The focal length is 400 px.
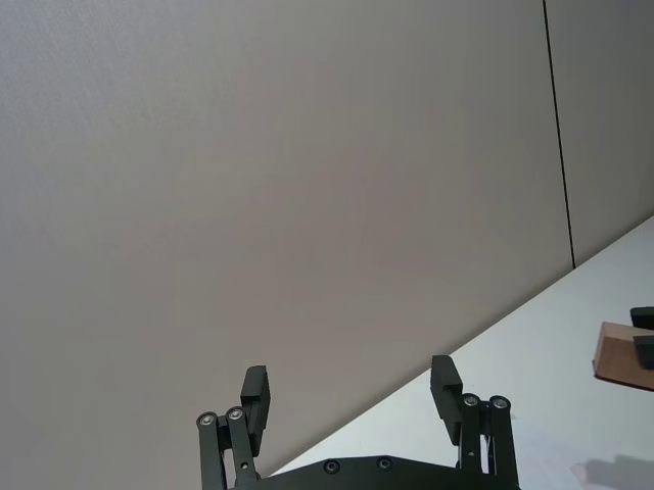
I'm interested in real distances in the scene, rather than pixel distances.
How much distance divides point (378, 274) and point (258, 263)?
125 mm

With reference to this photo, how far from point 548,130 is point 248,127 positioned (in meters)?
0.384

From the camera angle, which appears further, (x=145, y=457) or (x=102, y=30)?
(x=145, y=457)

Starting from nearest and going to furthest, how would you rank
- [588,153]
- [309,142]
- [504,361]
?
[309,142]
[504,361]
[588,153]

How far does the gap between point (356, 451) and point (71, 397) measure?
229 millimetres

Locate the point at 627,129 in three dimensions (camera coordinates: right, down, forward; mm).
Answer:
(443, -163, 590)

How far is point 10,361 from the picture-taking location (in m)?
0.257

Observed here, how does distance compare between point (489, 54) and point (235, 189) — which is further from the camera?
point (489, 54)

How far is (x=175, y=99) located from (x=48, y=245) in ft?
0.424

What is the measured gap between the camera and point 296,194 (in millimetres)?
341

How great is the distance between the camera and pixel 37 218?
254mm

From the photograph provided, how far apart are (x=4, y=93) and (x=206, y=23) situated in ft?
0.445

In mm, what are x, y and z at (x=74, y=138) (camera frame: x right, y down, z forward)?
(-165, -65, 258)

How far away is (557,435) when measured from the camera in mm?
319

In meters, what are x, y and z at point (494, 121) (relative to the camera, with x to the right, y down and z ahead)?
(0.185, -0.131, 0.447)

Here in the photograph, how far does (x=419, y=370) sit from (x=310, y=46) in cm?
34.0

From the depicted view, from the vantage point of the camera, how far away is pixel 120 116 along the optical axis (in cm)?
26.9

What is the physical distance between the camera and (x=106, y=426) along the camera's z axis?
0.290 metres

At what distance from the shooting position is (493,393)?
0.377 m

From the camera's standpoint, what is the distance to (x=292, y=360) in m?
0.359

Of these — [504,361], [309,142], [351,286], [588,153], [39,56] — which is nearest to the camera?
[39,56]

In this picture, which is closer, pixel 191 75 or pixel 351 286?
pixel 191 75

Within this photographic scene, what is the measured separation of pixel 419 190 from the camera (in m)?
0.406
